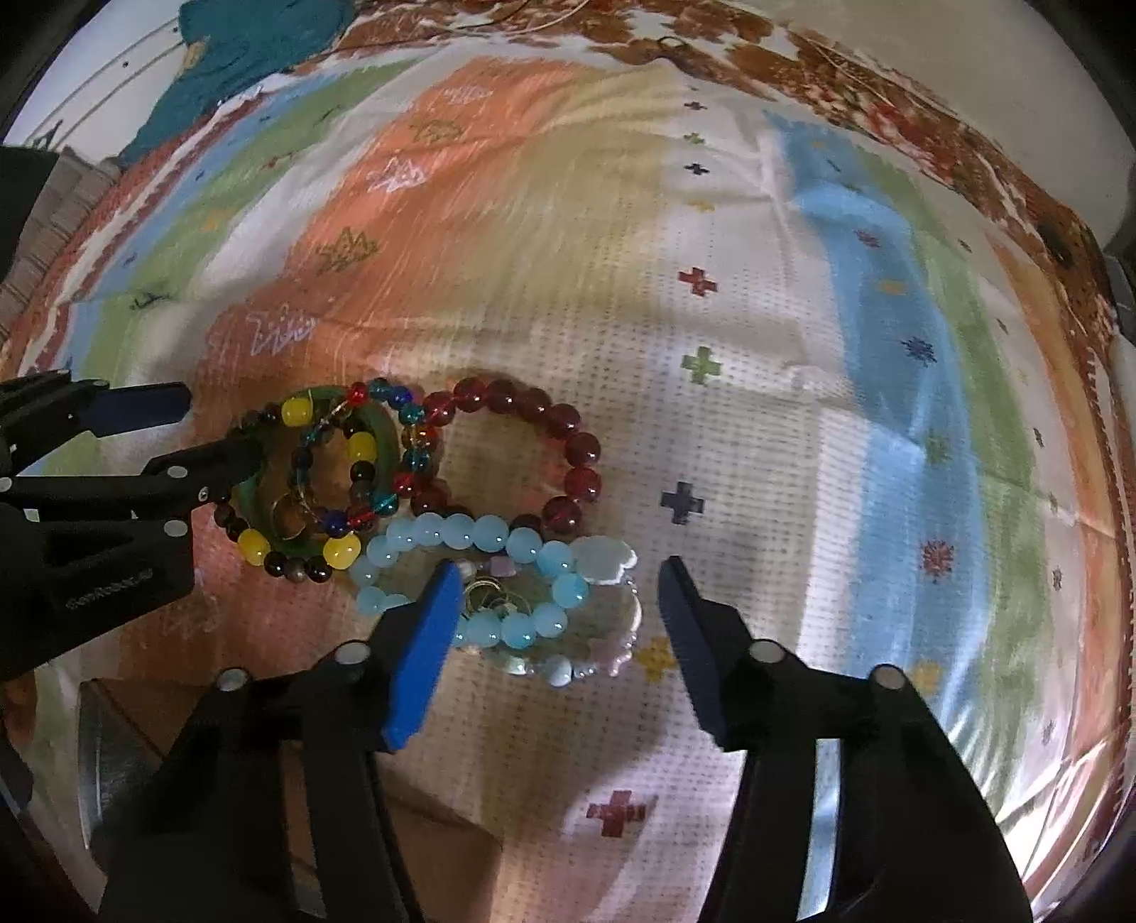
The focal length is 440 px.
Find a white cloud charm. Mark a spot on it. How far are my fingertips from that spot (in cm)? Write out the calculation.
Where the fingertips would meet: pixel (571, 585), depth ≈ 12.9 cm
White cloud charm: pixel (604, 558), depth ≈ 14.5 cm
Forward = object depth - fingertip depth = 14.5 - 12.9 = 1.6 cm
Right of the fingertips ≈ 1.1 cm
Down from the fingertips ≈ -0.5 cm
Straight-line distance = √(forward² + right² + down²) = √(1.6² + 1.1² + (-0.5)²) = 2.0 cm
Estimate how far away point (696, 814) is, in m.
0.113
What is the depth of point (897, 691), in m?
0.058
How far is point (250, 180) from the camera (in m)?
0.223
